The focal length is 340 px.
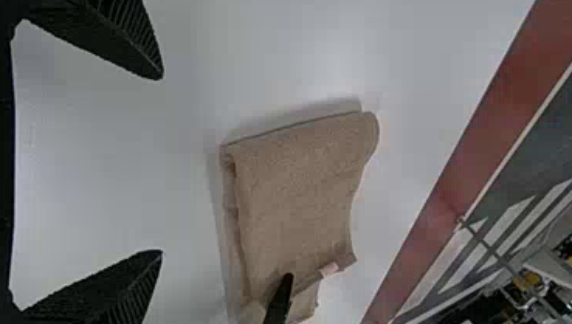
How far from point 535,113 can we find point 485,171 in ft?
1.962

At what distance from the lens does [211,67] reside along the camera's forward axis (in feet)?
0.884

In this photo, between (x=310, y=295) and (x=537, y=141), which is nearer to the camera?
(x=310, y=295)

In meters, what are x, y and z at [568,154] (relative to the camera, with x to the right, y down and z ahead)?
(3.226, -0.090, 3.701)

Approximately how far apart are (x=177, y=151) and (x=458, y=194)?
3.127 meters

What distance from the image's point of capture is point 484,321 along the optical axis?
7578 millimetres

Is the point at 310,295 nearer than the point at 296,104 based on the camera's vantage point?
No

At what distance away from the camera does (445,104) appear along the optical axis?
1.435 feet

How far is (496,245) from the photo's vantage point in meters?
4.962

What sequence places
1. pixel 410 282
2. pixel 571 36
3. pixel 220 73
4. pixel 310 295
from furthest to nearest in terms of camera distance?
pixel 410 282
pixel 571 36
pixel 310 295
pixel 220 73

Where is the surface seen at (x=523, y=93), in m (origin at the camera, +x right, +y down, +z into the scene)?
(1.653, -0.476, 2.271)

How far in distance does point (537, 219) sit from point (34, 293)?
6.330 metres

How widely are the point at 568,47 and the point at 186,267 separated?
276.2 centimetres

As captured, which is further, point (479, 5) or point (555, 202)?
point (555, 202)

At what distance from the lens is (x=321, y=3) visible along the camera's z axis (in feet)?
0.894

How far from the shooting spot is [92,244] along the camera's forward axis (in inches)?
13.09

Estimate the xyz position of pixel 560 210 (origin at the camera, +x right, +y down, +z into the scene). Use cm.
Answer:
(457.8, 80.1, 539.8)

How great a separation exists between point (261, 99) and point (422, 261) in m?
4.058

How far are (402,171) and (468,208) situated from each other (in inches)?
131.13

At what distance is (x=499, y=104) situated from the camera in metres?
2.217

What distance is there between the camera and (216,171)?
0.344 m

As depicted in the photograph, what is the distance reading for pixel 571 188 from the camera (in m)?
4.829

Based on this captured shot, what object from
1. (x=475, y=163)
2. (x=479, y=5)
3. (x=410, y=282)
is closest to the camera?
(x=479, y=5)
